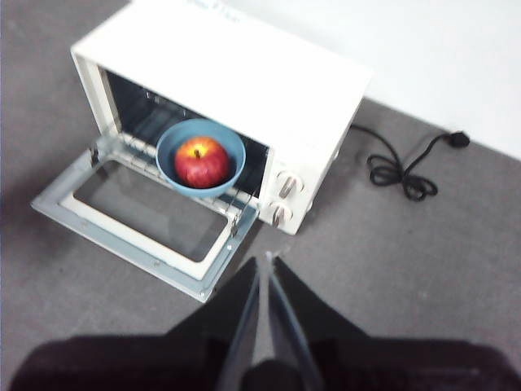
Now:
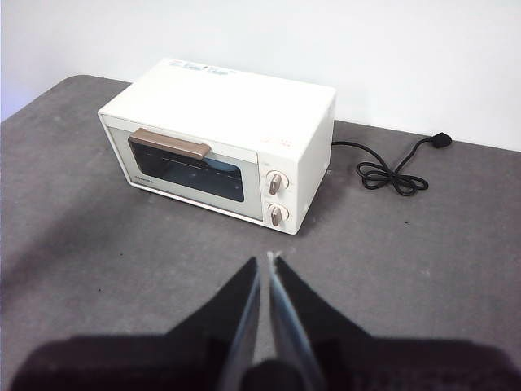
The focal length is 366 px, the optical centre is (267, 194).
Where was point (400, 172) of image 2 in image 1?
[412, 171]
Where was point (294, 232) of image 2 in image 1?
[294, 232]
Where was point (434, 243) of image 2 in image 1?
[435, 260]
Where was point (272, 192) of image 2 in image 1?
[282, 196]
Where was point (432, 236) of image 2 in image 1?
[434, 252]
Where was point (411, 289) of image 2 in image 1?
[406, 311]
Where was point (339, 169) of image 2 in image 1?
[346, 154]
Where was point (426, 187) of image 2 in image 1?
[435, 193]
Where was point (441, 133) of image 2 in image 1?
[461, 132]
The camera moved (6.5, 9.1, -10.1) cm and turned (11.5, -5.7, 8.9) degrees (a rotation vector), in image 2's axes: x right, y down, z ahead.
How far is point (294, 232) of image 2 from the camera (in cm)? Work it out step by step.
Match in image 1: (294, 232)
Lens distortion: small
Corrected for the turn = (294, 232) rotated by (-11.5, 5.7, -8.9) degrees = (345, 302)
Parallax in y = 302 − 232 = 70 px
Pixels from centre = 302 − 194 = 108 px
Depth = (focal length × move down − pixels from centre × move ahead) / parallax = (366 × 9.1 − 108 × (-10.1)) / 70 = (3330.6 − (-1090.8)) / 70 = 4421.4 / 70 = 63.2 cm
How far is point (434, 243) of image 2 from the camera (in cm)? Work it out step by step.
Match in image 1: (435, 260)
Lens distortion: small
Corrected for the turn = (435, 260) rotated by (-11.5, 5.7, -8.9) degrees = (507, 312)
Parallax in x = 507 − 434 = 73 px
Pixels from centre = 507 − 267 = 240 px
Depth = (focal length × move right − pixels from centre × move ahead) / parallax = (366 × 6.5 − 240 × (-10.1)) / 73 = (2379 − (-2424)) / 73 = 4803 / 73 = 65.8 cm
